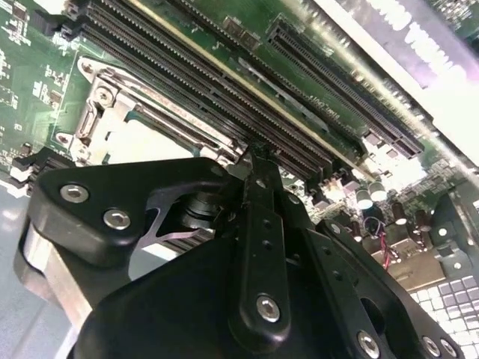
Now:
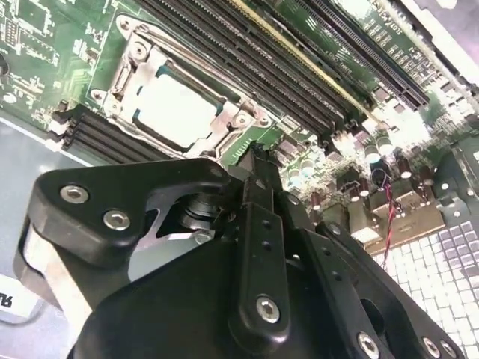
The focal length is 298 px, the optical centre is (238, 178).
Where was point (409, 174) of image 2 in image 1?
[404, 221]
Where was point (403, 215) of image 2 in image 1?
[399, 261]
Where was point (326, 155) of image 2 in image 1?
[314, 204]
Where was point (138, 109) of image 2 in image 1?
[107, 154]
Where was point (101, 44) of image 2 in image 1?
[63, 87]
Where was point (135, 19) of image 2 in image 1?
[98, 62]
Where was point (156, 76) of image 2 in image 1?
[125, 121]
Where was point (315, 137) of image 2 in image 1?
[302, 182]
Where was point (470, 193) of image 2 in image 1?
[470, 242]
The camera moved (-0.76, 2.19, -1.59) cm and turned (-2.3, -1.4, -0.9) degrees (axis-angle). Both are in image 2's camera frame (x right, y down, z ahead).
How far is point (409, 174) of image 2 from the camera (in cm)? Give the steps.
Same point in image 1: (404, 221)
Lens distortion: small
Corrected for the turn = (404, 221) rotated by (2.3, 1.4, 0.9) degrees = (412, 212)
Shift in y = 212 - 174 = 38 px
Pixels from centre = 212 - 178 = 34 px
Depth = (focal length * move down - pixels from centre * move ahead) / shift = (298 * 2.19 - 34 * (-1.59)) / 38 = (652.62 - (-54.06)) / 38 = 706.68 / 38 = 18.6 cm
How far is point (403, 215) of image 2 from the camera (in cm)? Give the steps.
Same point in image 1: (399, 261)
Lens distortion: small
Corrected for the turn = (399, 261) rotated by (2.3, 1.4, 0.9) degrees = (406, 252)
Shift in y = 252 - 215 = 37 px
Pixels from centre = 252 - 178 = 74 px
Depth = (focal length * move down - pixels from centre * move ahead) / shift = (298 * 2.19 - 74 * (-1.59)) / 37 = (652.62 - (-117.66)) / 37 = 770.28 / 37 = 20.8 cm
